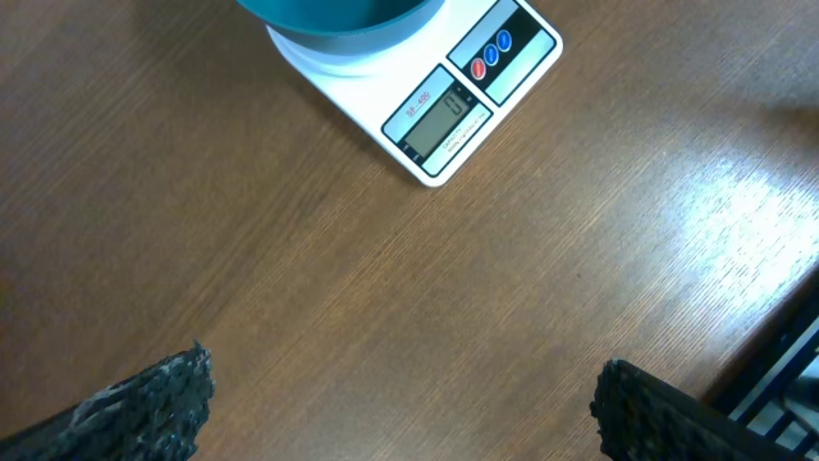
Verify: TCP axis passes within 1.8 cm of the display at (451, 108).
No.
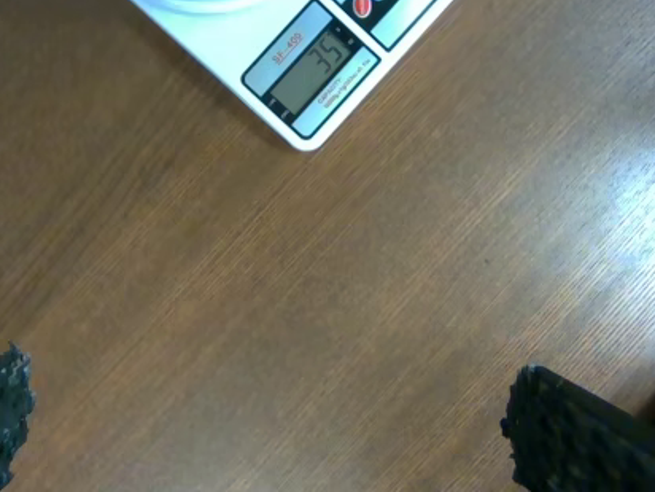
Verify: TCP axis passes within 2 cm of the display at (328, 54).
No.
